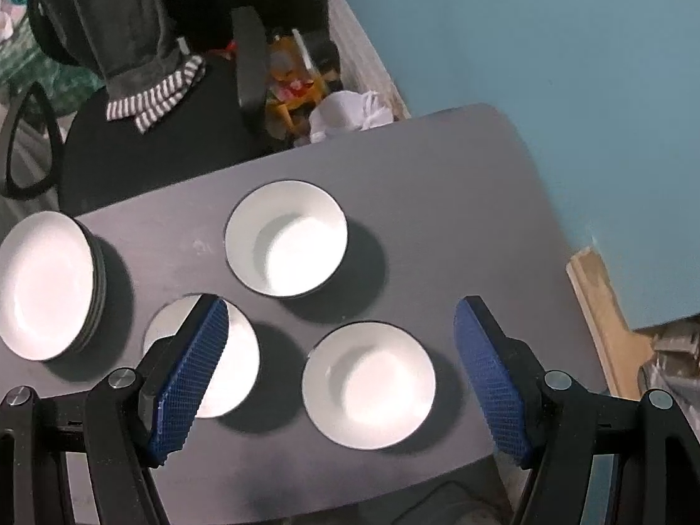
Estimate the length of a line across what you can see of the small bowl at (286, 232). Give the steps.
Physical size ≈ 11.1 cm
Opposite edges: (286, 180), (286, 297)
Apparent size = 297 - 180 = 117 px
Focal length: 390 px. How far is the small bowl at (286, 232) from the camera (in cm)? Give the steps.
Distance from the camera = focal length × physical size / apparent size = 390 × 11.1 / 117 = 37.0 cm
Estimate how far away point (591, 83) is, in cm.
28.6
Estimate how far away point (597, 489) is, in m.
0.34
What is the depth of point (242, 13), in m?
0.63
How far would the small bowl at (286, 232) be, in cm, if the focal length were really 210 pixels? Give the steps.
Distance from the camera = focal length × physical size / apparent size = 210 × 11.1 / 117 = 19.9 cm
